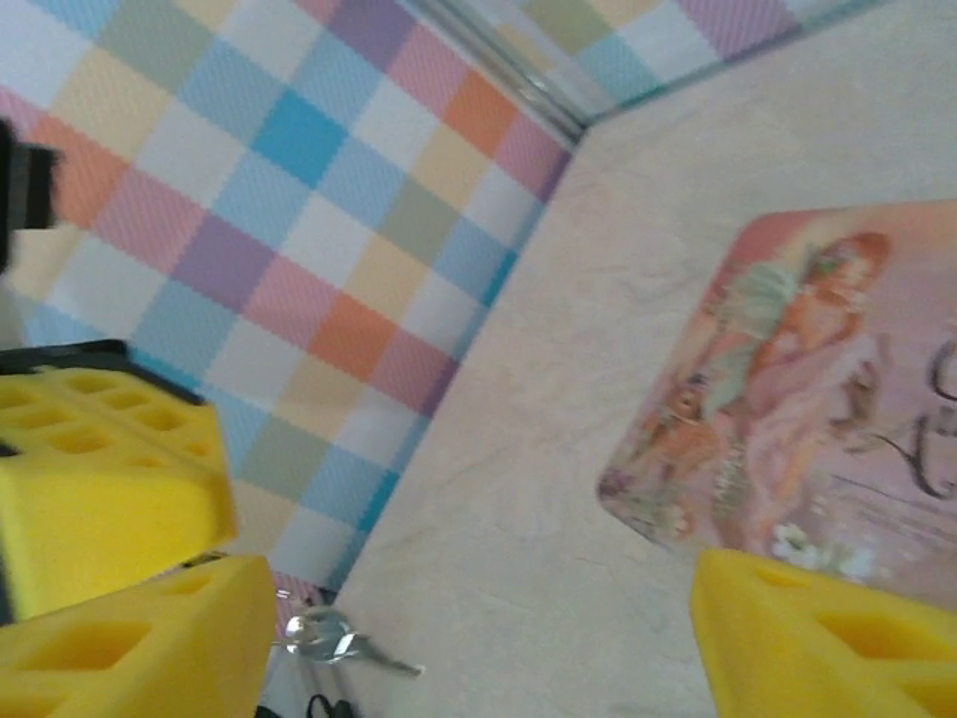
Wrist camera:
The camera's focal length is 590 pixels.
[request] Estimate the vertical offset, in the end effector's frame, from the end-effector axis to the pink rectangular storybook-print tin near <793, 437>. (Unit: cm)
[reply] Down by 5.9 centimeters.
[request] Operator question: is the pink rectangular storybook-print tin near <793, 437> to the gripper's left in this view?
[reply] No.
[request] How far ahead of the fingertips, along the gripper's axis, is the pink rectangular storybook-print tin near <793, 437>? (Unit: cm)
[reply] 13.1 centimeters.
